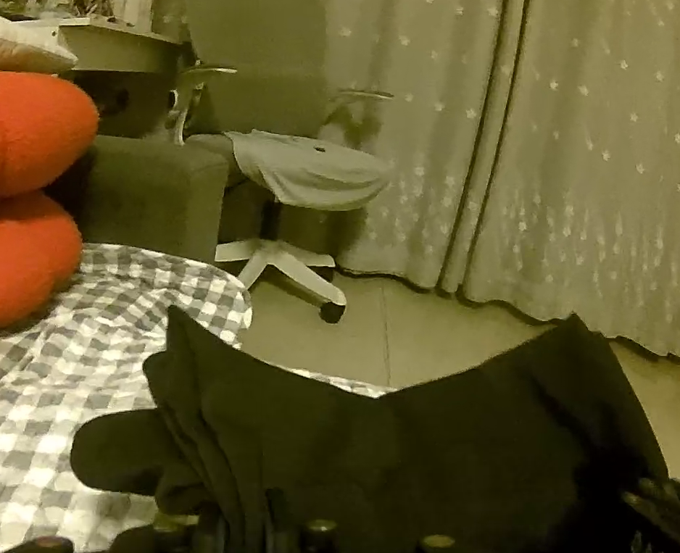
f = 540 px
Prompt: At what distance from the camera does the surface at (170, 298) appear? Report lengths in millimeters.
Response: Around 608 millimeters.

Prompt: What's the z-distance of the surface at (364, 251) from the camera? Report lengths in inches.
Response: It's 76.6 inches away.

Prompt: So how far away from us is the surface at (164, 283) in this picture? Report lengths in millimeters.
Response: The depth is 623 millimeters.

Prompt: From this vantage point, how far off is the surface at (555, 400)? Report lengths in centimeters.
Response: The depth is 22.2 centimeters.

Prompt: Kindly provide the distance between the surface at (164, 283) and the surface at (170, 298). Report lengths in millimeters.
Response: Just about 26 millimeters.

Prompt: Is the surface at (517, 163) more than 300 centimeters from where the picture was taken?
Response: No.

